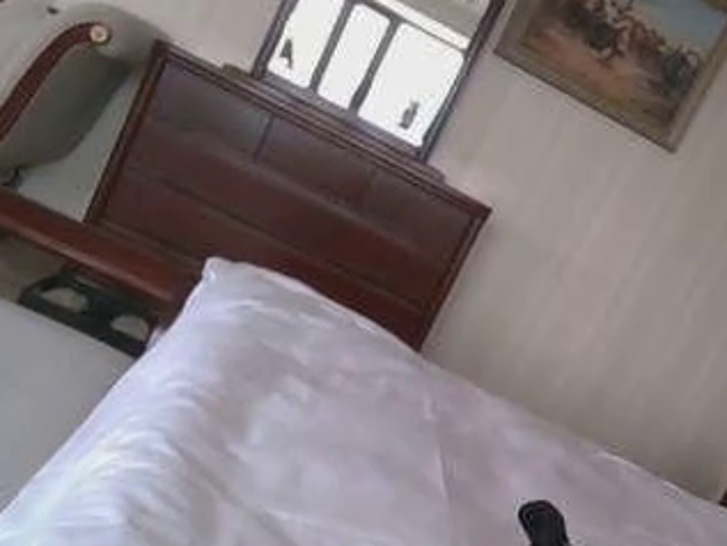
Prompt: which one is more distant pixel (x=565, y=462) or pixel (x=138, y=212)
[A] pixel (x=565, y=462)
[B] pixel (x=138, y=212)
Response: B

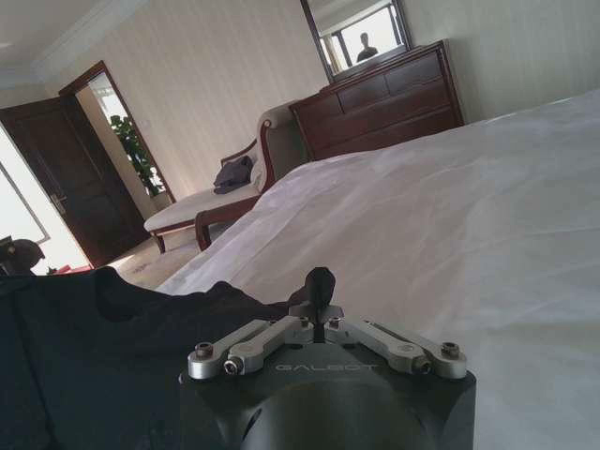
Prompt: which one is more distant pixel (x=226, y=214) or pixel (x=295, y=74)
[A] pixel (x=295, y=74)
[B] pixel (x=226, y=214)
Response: A

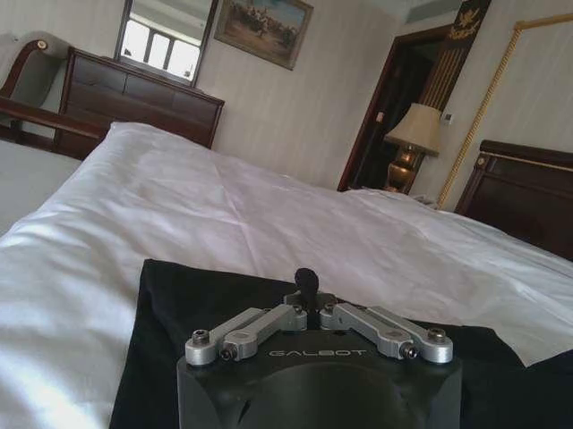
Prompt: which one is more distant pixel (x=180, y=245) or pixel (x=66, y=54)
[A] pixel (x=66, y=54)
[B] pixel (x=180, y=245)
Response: A

